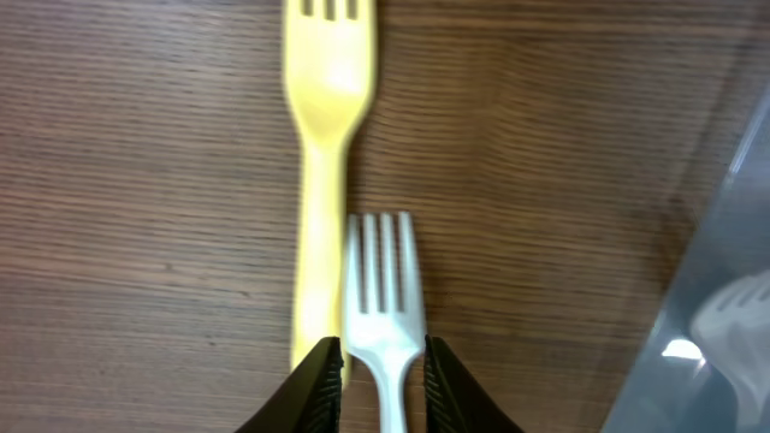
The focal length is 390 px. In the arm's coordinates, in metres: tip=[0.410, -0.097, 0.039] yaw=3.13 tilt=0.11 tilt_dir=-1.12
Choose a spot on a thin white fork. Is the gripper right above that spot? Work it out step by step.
Thin white fork: at (383, 324)
Where the gripper would land: (388, 279)
Gap right in the picture ≈ -0.002 m
Gap up in the picture ≈ -0.014 m
Picture right, in the arm's axes = (cos(yaw), sin(yaw)) = (cos(3.13), sin(3.13)) = (-1.000, 0.012)
Picture up, in the arm's axes = (-sin(yaw), cos(yaw)) = (-0.012, -1.000)
Move = gap right · picture right + gap up · picture up = -0.002 · (-1.000, 0.012) + (-0.014) · (-0.012, -1.000) = (0.002, 0.014) m
Goal = tip + move = (0.410, -0.097) + (0.002, 0.014) = (0.412, -0.083) m
Length of the move = √(0.002² + 0.014²) = 0.014 m
Lined up (within 0.02 m)? 0.014 < 0.02, so yes
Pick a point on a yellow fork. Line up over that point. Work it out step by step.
Yellow fork: at (330, 25)
Where the gripper would land: (388, 279)
Gap right in the picture ≈ -0.017 m
Gap up in the picture ≈ 0.077 m
Picture right, in the arm's axes = (cos(yaw), sin(yaw)) = (cos(3.13), sin(3.13)) = (-1.000, 0.012)
Picture up, in the arm's axes = (-sin(yaw), cos(yaw)) = (-0.012, -1.000)
Move = gap right · picture right + gap up · picture up = -0.017 · (-1.000, 0.012) + 0.077 · (-0.012, -1.000) = (0.016, -0.077) m
Goal = tip + move = (0.410, -0.097) + (0.016, -0.077) = (0.426, -0.174) m
Length of the move = √(0.016² + (-0.077)²) = 0.079 m
Lined up to begin with (within 0.02 m)? 0.079 ≥ 0.02, so no
